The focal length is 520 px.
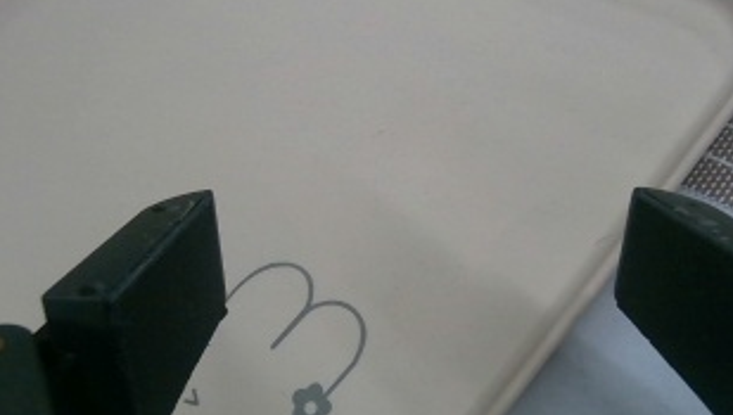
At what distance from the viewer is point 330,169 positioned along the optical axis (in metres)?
0.176

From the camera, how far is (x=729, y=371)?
72mm

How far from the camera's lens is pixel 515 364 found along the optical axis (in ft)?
0.412

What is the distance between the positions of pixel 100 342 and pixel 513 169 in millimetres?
122

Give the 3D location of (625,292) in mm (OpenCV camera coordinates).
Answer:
(50, 16, 97)

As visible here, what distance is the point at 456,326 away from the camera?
135 mm

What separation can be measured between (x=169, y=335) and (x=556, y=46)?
15.6cm

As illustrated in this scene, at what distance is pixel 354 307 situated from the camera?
0.481ft

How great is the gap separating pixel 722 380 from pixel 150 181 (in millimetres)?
187

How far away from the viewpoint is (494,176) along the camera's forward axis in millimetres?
157

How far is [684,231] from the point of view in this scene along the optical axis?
0.080 meters

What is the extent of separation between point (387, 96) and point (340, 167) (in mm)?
33

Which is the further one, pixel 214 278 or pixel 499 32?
pixel 499 32

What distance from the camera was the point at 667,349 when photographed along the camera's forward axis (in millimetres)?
86

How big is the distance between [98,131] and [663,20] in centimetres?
22.1

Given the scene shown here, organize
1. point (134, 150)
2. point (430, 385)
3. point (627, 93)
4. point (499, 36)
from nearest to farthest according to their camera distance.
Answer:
point (430, 385) → point (627, 93) → point (499, 36) → point (134, 150)

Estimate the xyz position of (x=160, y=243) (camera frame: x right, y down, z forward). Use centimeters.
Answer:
(-3.2, 0.6, 8.0)

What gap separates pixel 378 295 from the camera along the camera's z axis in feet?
0.480

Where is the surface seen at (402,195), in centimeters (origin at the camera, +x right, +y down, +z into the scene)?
(1.1, -0.4, 16.2)

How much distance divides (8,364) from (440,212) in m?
0.114

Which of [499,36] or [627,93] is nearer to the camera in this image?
[627,93]

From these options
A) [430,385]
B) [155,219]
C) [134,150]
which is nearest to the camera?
[155,219]
